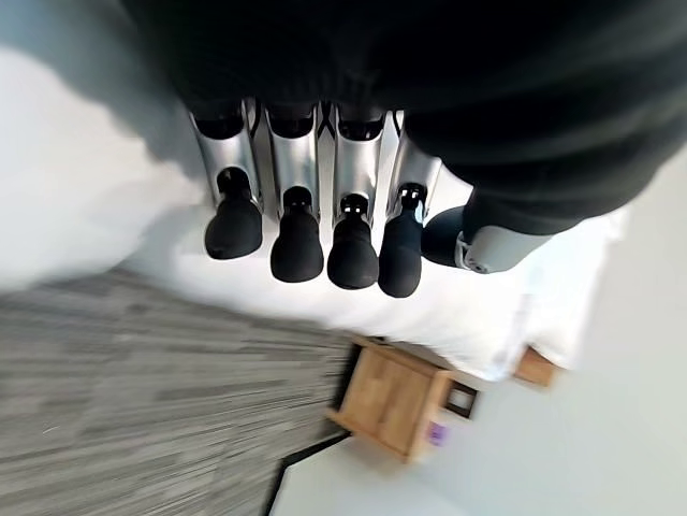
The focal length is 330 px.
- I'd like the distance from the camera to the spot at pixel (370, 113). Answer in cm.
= 10
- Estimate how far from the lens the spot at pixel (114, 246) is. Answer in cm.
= 14
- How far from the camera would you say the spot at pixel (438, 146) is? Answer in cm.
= 8
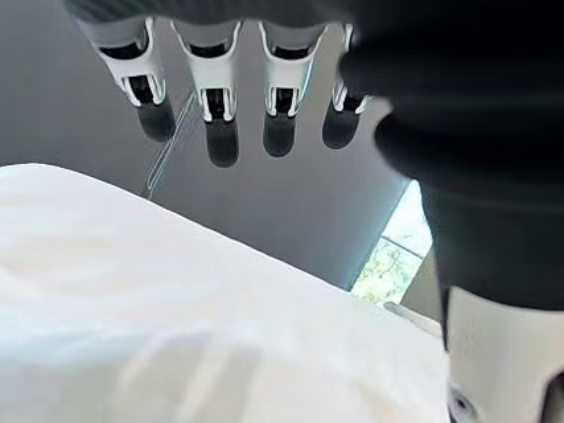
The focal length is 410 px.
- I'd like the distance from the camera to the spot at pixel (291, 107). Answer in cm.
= 19
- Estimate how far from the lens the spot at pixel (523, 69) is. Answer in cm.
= 5
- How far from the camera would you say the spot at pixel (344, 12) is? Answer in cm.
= 7
